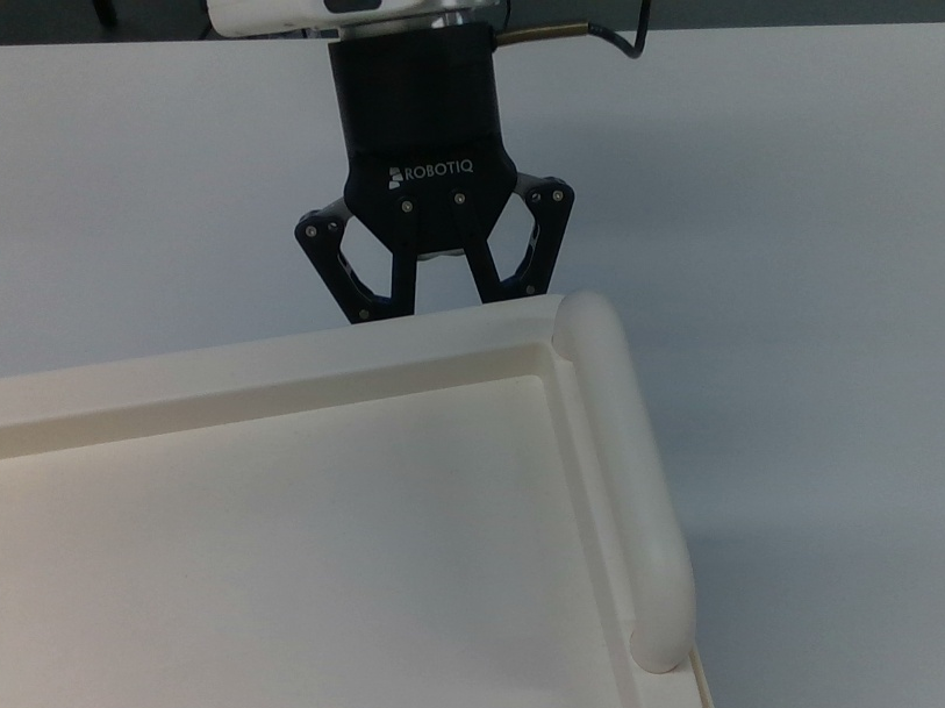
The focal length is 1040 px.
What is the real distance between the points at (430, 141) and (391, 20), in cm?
5.3
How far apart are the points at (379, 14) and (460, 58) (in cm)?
3.9
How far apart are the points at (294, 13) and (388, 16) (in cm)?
5.7
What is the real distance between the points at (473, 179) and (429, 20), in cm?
7.5
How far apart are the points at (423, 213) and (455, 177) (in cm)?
2.3
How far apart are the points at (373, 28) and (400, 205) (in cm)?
7.8
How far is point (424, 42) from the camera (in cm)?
44.6
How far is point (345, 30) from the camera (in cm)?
46.2
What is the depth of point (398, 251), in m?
0.495
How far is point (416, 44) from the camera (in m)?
0.446
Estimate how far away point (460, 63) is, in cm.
45.7
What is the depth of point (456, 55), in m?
0.453
